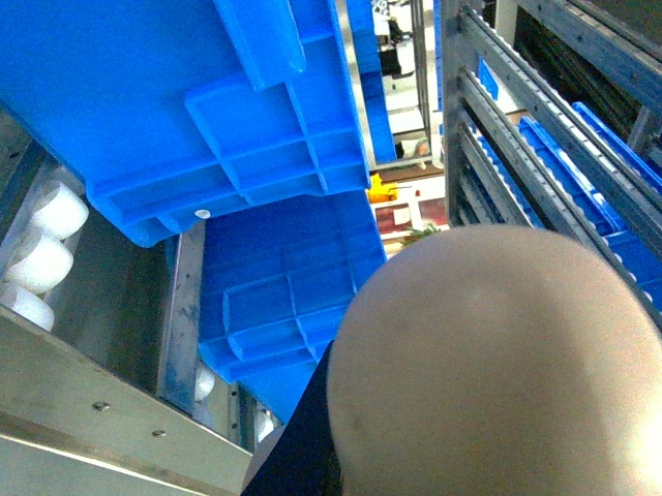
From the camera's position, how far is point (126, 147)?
22.5cm

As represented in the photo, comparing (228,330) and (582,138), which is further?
(582,138)

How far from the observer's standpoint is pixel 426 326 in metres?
0.066

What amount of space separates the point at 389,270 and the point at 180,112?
17.9 cm

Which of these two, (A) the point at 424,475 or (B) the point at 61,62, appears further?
(B) the point at 61,62

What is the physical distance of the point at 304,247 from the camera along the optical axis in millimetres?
369

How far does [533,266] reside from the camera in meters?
0.066

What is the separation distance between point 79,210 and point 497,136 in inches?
31.87

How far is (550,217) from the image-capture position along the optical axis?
71.0 cm

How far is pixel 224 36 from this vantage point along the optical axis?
18.5cm

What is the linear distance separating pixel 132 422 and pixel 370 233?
0.227m

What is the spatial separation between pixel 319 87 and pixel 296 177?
2.29 inches

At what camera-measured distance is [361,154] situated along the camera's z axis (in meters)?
0.249

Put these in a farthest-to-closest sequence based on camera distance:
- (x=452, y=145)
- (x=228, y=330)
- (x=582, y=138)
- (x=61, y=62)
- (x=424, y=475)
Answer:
1. (x=452, y=145)
2. (x=582, y=138)
3. (x=228, y=330)
4. (x=61, y=62)
5. (x=424, y=475)

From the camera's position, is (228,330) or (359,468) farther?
(228,330)

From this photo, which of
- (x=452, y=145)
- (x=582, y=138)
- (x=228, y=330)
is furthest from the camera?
(x=452, y=145)

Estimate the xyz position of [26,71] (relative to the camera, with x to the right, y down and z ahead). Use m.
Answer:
(-0.141, -0.083, 0.184)

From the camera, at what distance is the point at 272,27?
168 millimetres

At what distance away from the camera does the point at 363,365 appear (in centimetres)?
7.0

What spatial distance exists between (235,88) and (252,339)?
21.4 centimetres

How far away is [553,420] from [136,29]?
0.205 meters

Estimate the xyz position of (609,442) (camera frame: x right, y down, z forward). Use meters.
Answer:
(0.036, 0.025, 0.056)

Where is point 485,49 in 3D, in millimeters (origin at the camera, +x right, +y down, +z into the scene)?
(288, -426, 847)
